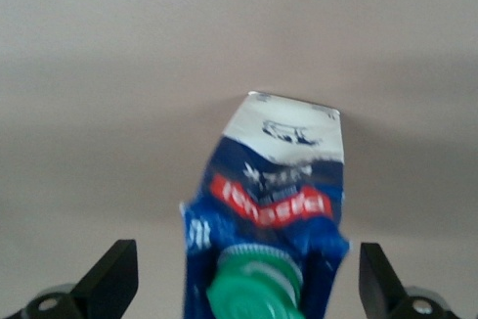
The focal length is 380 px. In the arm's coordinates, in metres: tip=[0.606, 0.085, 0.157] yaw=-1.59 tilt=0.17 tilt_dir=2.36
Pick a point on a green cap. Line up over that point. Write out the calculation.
Green cap: pixel (255, 308)
Spot straight below the gripper: (252, 251)
Gap right in the image ≈ 0.010 m
Gap up in the image ≈ 0.011 m (measured parallel to the ground, though from here the point appears below the landing spot)
Image right, in the arm's axes = (cos(yaw), sin(yaw)) = (cos(-1.59), sin(-1.59)) = (-0.019, -1.000)
Image up, in the arm's axes = (-sin(yaw), cos(yaw)) = (1.000, -0.019)
Move = gap right * image right + gap up * image up = 0.010 * (-0.019, -1.000) + 0.011 * (1.000, -0.019) = (0.011, -0.010) m
Target = tip + move = (0.606, 0.085) + (0.011, -0.010) = (0.617, 0.075) m
Distance to move = sqrt(0.011^2 + (-0.010)^2) = 0.015 m
Lined up already (within 0.02 m)? 0.015 < 0.02, so yes
